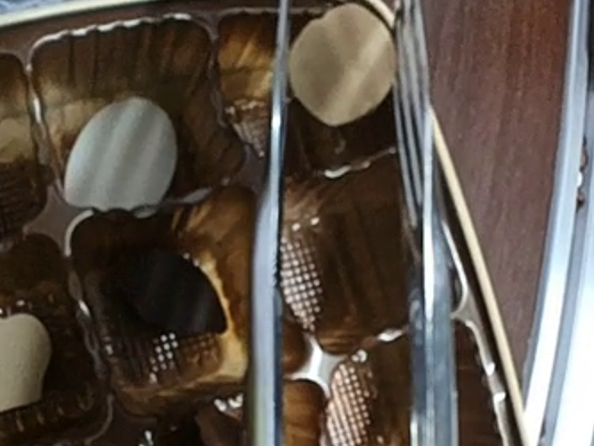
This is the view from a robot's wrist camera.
When you look at this photo, can you tell me which of the two, pixel (74, 350) or pixel (532, 111), is positioned farther away from the camera that took it? pixel (532, 111)
Give the depth of pixel (348, 24) relative to the camera. Use cm. Leave out the unit. 12.5
So is pixel (348, 148) further from the camera than 18 cm, would you say? Yes or no? No.
Can you see whether pixel (512, 134) or pixel (220, 216) is farther from the camera? pixel (512, 134)
what is distance of pixel (564, 218) to the camera
Use cm. Leave out the unit. 22.8
how far is it pixel (220, 216) to pixel (564, 218)
Use cm. Leave out the unit. 15.6
